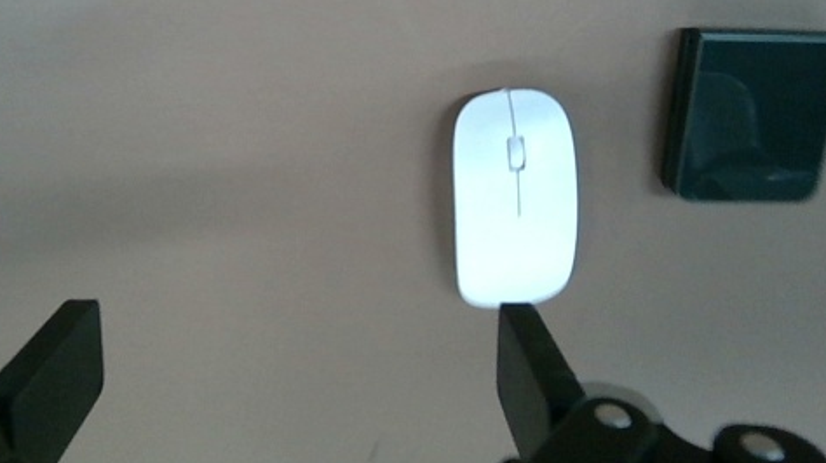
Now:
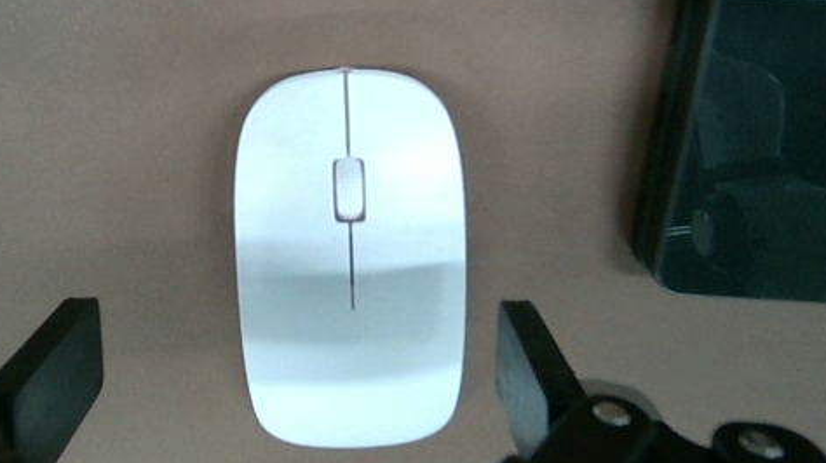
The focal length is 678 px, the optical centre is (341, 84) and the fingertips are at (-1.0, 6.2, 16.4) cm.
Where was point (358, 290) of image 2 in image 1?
[522, 206]
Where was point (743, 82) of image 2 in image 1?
[723, 98]
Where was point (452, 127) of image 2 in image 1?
[566, 119]
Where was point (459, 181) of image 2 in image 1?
[571, 147]
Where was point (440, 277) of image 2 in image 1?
[564, 199]
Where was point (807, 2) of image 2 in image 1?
[762, 44]
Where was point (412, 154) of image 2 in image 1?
[547, 133]
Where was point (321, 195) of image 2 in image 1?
[501, 156]
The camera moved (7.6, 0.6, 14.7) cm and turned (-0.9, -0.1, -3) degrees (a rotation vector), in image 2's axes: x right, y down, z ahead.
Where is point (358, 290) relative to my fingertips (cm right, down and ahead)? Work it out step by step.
Same point in image 1: (522, 206)
Lens distortion: small
With the camera's turn undone = (522, 206) rotated by (0.9, 0.1, 3) degrees = (516, 204)
Disparity in x = 516 - 358 = 158 px
Pixels from centre = 516 - 341 = 175 px
Depth = (focal length * move right - pixels from centre * move ahead) / disparity = (678 * 7.6 - 175 * 14.7) / 158 = (5152.8 - 2572.5) / 158 = 2580.3 / 158 = 16.3 cm
Right of the camera = (x - centre x) * depth / focal length = (358 - 341) * 16.3 / 678 = 0.4 cm
Down from the camera = (y - centre y) * depth / focal length = (290 - 84) * 16.3 / 678 = 5.0 cm
Offset = (right, down, depth) - fingertips = (0.4, 5.0, 16.3) - (-1.0, 6.2, 16.4) = (1.4, -1.2, -0.1) cm
If I closed now, would that point be between the fingertips? maybe
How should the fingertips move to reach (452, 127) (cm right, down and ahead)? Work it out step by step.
Same point in image 1: (566, 119)
Lens distortion: small
With the camera's turn undone = (566, 119) rotated by (0.9, 0.1, 3) degrees = (565, 120)
Disparity in x = 565 - 452 = 113 px
Pixels from centre = 565 - 341 = 224 px
Depth = (focal length * move right - pixels from centre * move ahead) / disparity = (678 * 7.6 - 224 * 14.7) / 113 = (5152.8 - 3292.8) / 113 = 1860 / 113 = 16.5 cm
Right of the camera = (x - centre x) * depth / focal length = (452 - 341) * 16.5 / 678 = 2.7 cm
Down from the camera = (y - centre y) * depth / focal length = (127 - 84) * 16.5 / 678 = 1.0 cm
Offset = (right, down, depth) - fingertips = (2.7, 1.0, 16.5) - (-1.0, 6.2, 16.4) = (3.7, -5.2, 0.1) cm
If I closed now, would that point be between the fingertips? no
